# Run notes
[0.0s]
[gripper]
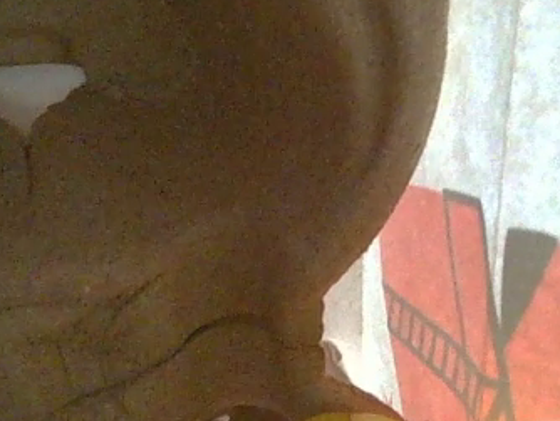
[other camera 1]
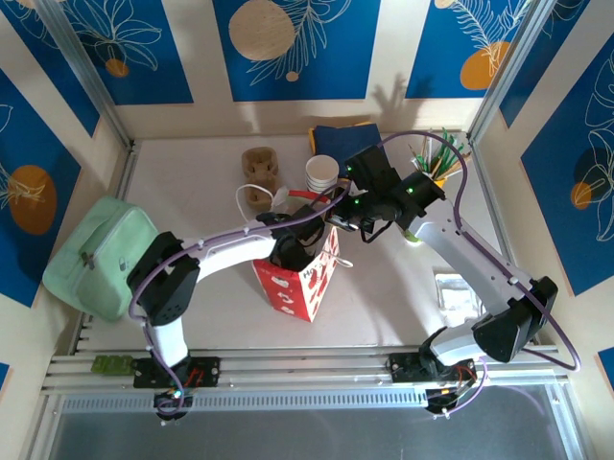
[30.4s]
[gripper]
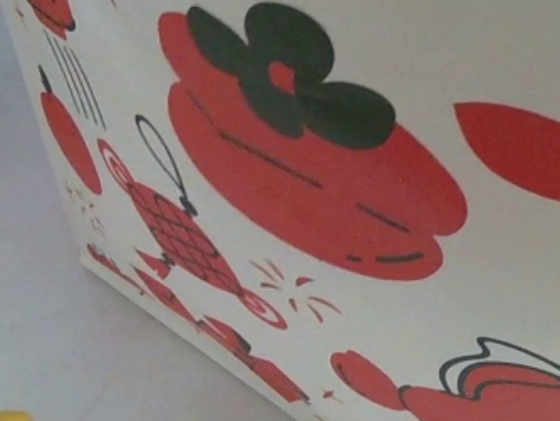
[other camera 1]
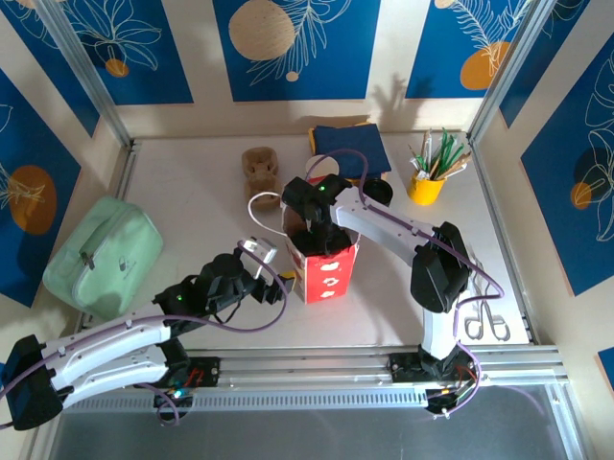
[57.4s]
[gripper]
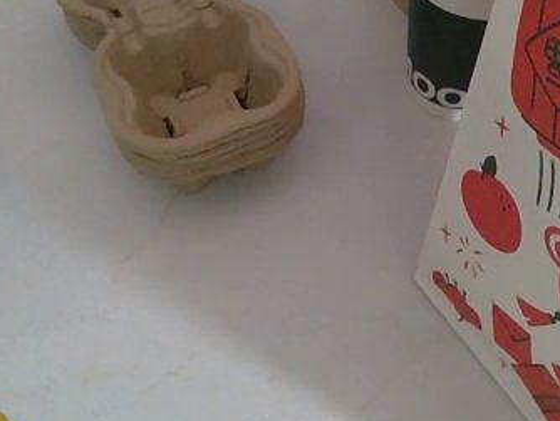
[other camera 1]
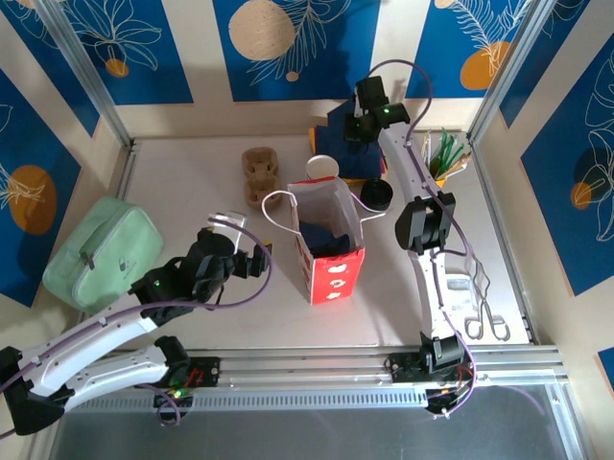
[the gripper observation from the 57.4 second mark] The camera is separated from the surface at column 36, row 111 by 44 cm.
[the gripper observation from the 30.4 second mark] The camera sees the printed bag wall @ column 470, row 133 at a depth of 10 cm.
